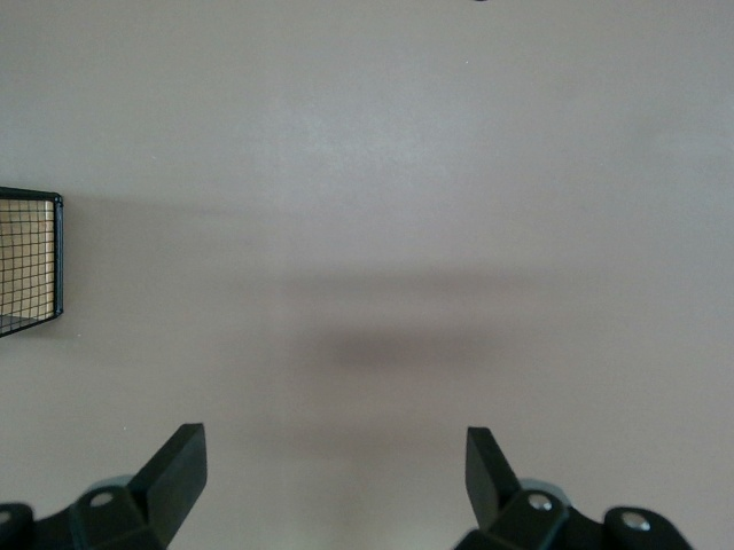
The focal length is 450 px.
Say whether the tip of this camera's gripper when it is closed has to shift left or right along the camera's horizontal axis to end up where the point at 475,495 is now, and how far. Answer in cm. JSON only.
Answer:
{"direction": "right", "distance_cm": 4.3}

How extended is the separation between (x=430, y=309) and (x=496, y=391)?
139mm

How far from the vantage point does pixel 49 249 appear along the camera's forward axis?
0.543 m

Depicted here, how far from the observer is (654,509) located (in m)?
0.595

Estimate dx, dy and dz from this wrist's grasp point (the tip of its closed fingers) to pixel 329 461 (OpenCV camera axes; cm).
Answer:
(-4.3, 18.8, 43.0)

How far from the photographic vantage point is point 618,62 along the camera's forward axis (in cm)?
50.6

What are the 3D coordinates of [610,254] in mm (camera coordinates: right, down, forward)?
(296, -27, 541)

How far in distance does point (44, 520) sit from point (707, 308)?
0.669 metres

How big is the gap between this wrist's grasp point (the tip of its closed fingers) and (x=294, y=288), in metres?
0.405

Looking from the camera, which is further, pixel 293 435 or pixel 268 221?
pixel 293 435

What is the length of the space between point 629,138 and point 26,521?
60.9cm

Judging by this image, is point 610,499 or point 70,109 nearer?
point 70,109

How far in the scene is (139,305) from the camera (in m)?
0.565

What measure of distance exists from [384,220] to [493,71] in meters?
0.213

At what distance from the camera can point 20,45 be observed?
20.37 inches

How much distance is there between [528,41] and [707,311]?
0.397 m

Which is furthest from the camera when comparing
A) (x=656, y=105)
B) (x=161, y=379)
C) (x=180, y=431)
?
(x=161, y=379)

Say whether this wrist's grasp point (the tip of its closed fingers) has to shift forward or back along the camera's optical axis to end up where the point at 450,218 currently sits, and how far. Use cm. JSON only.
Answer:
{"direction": "forward", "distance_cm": 37.5}

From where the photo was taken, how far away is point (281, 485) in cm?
60.1

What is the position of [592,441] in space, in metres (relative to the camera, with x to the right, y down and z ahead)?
(0.294, 0.218, 0.581)

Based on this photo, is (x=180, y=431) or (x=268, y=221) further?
(x=268, y=221)

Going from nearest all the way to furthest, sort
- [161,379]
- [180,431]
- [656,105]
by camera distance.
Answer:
[180,431]
[656,105]
[161,379]

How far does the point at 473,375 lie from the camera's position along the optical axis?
1.871ft

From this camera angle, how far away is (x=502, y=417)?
578 millimetres

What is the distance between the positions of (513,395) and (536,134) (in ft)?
1.072

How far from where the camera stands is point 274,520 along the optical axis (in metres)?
0.610

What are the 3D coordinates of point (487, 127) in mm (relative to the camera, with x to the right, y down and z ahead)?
(139, -176, 521)
